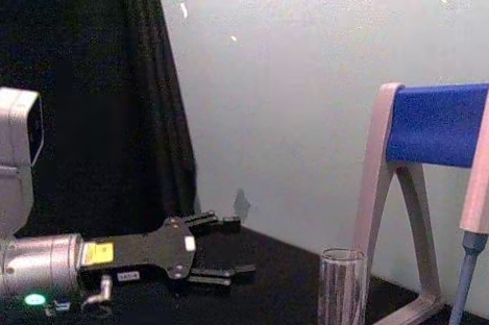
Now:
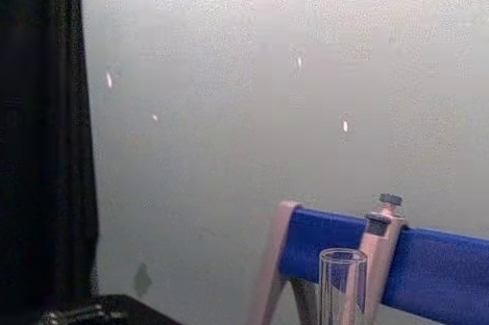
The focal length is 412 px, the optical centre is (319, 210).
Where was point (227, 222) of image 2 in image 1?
[319, 132]
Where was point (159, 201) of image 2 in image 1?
[248, 124]
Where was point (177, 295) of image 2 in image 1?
[277, 214]
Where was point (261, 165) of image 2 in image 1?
[349, 63]
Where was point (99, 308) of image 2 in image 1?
[212, 214]
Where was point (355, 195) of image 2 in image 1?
[459, 75]
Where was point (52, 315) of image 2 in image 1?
[173, 220]
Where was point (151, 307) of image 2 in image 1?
[253, 230]
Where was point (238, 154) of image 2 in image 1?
[323, 57]
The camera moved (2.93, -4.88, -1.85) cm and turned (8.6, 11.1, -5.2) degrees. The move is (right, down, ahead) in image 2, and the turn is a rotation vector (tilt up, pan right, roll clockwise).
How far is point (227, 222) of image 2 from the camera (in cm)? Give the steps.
Match in image 1: (319, 132)
Lens distortion: small
Corrected for the turn = (319, 132) rotated by (-8.6, -11.1, 5.2) degrees = (243, 191)
Disparity in y = 191 − 222 = -31 px
Pixels from centre = 191 − 210 = -19 px
Depth = (focal length × move down − pixels from centre × move ahead) / disparity = (412 × (-4.88) − (-19) × (-1.85)) / (-31) = (-2010.56 − 35.15) / (-31) = -2045.71 / (-31) = 66.0 cm
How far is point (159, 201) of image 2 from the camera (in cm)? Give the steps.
Match in image 1: (248, 124)
Lens distortion: small
Corrected for the turn = (248, 124) rotated by (-8.6, -11.1, 5.2) degrees = (170, 174)
Disparity in y = 174 − 201 = -27 px
Pixels from centre = 174 − 210 = -36 px
Depth = (focal length × move down − pixels from centre × move ahead) / disparity = (412 × (-4.88) − (-36) × (-1.85)) / (-27) = (-2010.56 − 66.6) / (-27) = -2077.16 / (-27) = 76.9 cm
